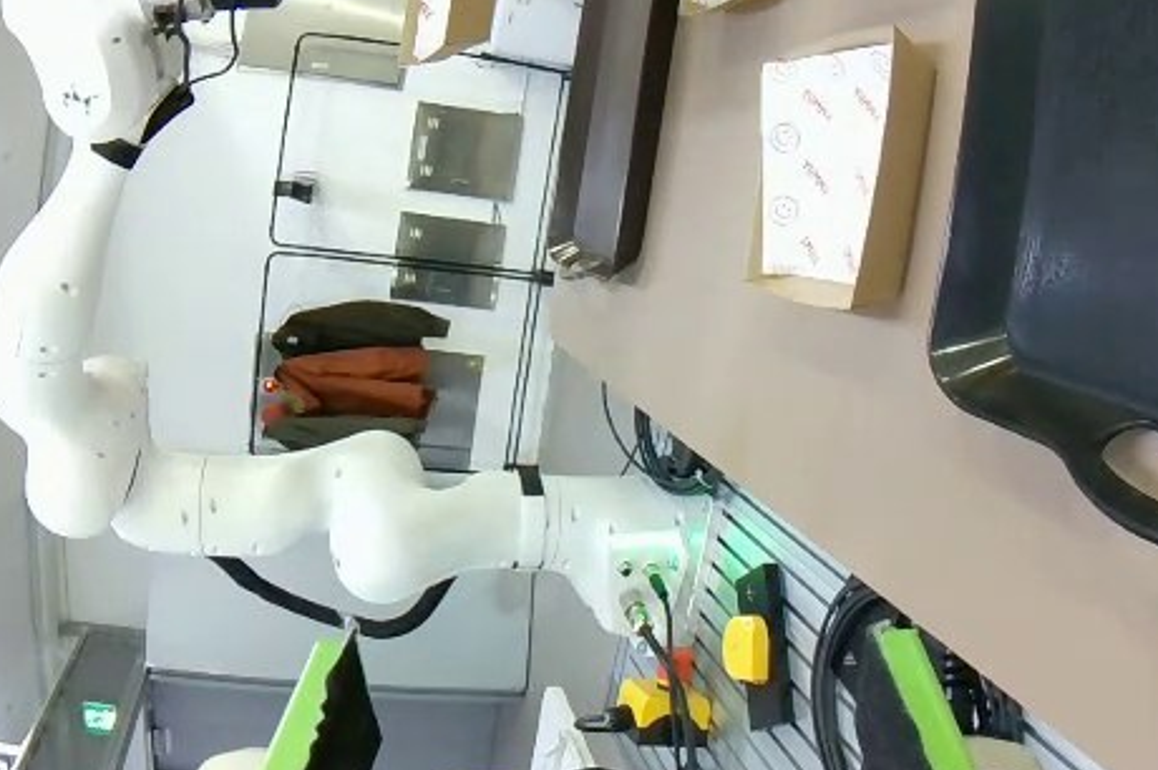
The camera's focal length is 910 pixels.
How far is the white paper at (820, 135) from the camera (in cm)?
53.4
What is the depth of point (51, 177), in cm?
349.1
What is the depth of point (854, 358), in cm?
49.0
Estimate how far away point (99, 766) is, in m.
3.65
